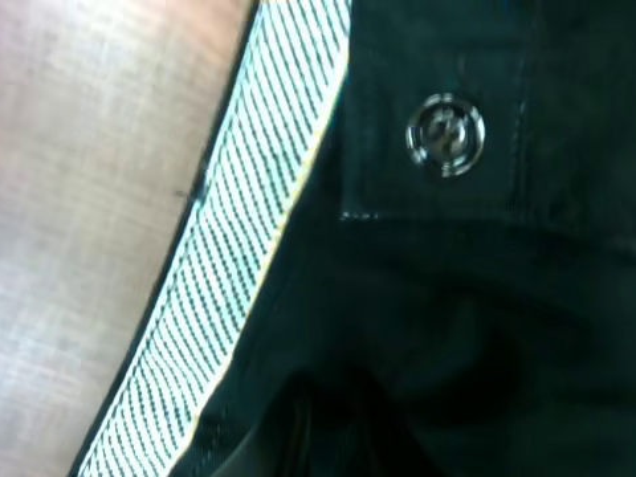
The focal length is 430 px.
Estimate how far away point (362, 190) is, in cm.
9.1
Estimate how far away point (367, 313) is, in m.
0.098
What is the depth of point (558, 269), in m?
0.101
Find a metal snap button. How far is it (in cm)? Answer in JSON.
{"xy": [444, 135], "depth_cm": 9.0}
